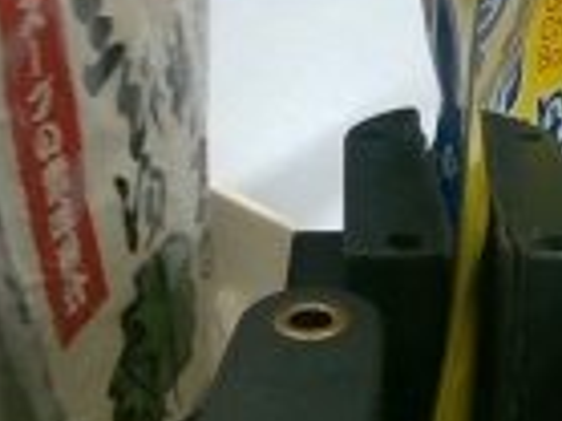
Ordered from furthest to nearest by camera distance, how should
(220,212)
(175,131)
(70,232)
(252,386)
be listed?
(220,212) > (175,131) > (70,232) > (252,386)

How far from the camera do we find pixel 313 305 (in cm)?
8.0

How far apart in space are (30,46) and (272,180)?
0.235m

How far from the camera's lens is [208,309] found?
0.170 meters

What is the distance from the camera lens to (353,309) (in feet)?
0.260

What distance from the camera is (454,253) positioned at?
0.085m

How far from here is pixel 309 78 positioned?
0.403 metres

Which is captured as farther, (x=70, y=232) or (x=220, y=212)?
(x=220, y=212)

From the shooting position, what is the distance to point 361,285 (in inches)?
3.35

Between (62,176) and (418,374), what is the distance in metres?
0.058

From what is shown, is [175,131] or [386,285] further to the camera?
[175,131]

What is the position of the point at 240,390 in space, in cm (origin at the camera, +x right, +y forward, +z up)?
(-0.3, 6.9, -1.4)

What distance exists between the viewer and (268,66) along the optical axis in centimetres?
41.4

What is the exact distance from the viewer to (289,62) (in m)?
0.415

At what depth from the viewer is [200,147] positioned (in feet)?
0.555

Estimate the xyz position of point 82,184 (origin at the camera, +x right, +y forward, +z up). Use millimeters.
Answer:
(-27, 125, 4)

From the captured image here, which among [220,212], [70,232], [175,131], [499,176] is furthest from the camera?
[220,212]

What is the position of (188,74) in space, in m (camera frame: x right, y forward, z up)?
(-0.016, 0.161, 0.024)

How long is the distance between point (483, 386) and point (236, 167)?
0.268 meters

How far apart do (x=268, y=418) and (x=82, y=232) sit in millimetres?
68

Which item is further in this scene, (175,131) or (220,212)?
(220,212)

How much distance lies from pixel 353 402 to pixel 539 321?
2.3 cm

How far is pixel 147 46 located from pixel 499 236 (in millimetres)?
74
